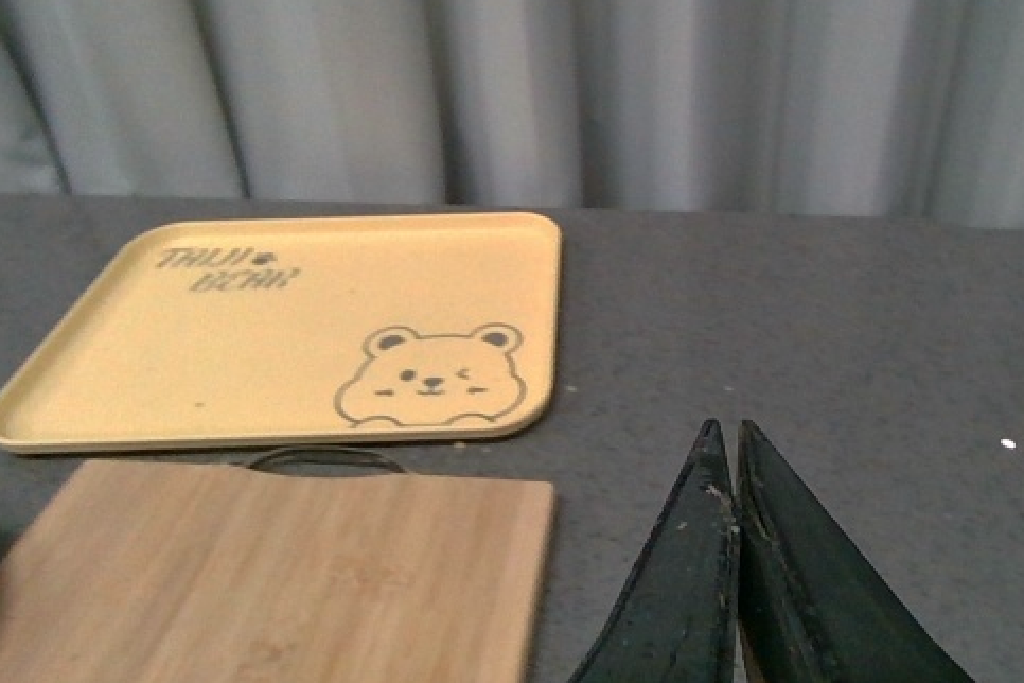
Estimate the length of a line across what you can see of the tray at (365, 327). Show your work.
True size ≈ 30.9 cm
Opposite edges: (44, 339), (553, 323)
Apparent size = √((553 - 44)² + (339 - 323)²) = 509 px
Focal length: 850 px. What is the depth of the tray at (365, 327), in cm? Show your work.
Depth = focal length × true size / apparent size = 850 × 30.9 / 509 = 51.6 cm
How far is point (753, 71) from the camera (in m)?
0.63
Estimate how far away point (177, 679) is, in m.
0.32
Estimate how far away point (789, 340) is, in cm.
52.0
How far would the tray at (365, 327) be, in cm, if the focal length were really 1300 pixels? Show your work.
Depth = focal length × true size / apparent size = 1300 × 30.9 / 509 = 78.9 cm
